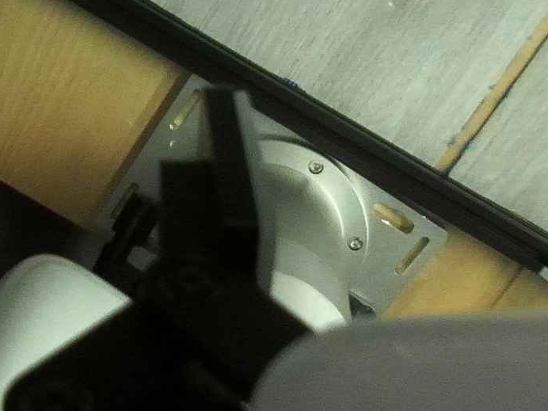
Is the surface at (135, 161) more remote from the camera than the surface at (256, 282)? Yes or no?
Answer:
yes
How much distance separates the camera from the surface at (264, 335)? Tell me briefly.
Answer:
I'd estimate 9.9 cm.
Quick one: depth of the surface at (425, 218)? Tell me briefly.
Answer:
It's 54.8 cm away.
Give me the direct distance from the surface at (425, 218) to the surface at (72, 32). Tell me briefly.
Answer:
Looks like 24.7 cm.
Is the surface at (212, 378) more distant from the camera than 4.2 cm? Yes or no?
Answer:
yes
